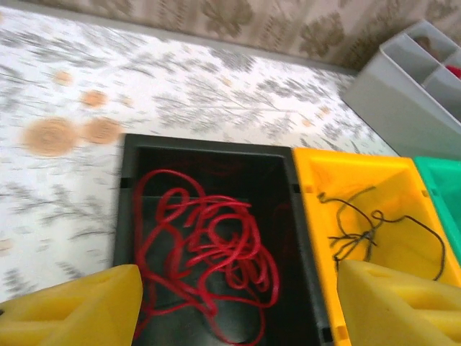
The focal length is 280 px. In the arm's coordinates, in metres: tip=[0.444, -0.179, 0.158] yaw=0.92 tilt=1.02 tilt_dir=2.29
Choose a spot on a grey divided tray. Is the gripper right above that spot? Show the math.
Grey divided tray: pixel (403, 94)
Spot straight below the gripper: (180, 311)
Offset right in the picture ≈ 0.224 m
Offset up in the picture ≈ 0.222 m
Picture right, in the arm's axes = (cos(yaw), sin(yaw)) = (cos(0.92), sin(0.92)) = (0.606, 0.796)
Picture up, in the arm's axes = (-sin(yaw), cos(yaw)) = (-0.796, 0.606)
Move = offset right × picture right + offset up × picture up = 0.224 × (0.606, 0.796) + 0.222 × (-0.796, 0.606) = (-0.041, 0.313) m
New position = tip + move = (0.444, -0.179) + (-0.041, 0.313) = (0.403, 0.134) m
Length of the move = √((-0.041)² + 0.313²) = 0.316 m
Lined up (within 0.02 m)? 0.316 ≥ 0.02, so no
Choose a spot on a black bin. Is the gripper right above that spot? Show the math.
Black bin: pixel (129, 187)
Spot straight below the gripper: (180, 311)
Offset right in the picture ≈ -0.045 m
Offset up in the picture ≈ 0.056 m
Picture right, in the arm's axes = (cos(yaw), sin(yaw)) = (cos(0.92), sin(0.92)) = (0.606, 0.796)
Picture up, in the arm's axes = (-sin(yaw), cos(yaw)) = (-0.796, 0.606)
Move = offset right × picture right + offset up × picture up = -0.045 × (0.606, 0.796) + 0.056 × (-0.796, 0.606) = (-0.072, -0.002) m
New position = tip + move = (0.444, -0.179) + (-0.072, -0.002) = (0.372, -0.181) m
Length of the move = √((-0.072)² + (-0.002)²) = 0.072 m
Lined up (within 0.02 m)? 0.072 ≥ 0.02, so no
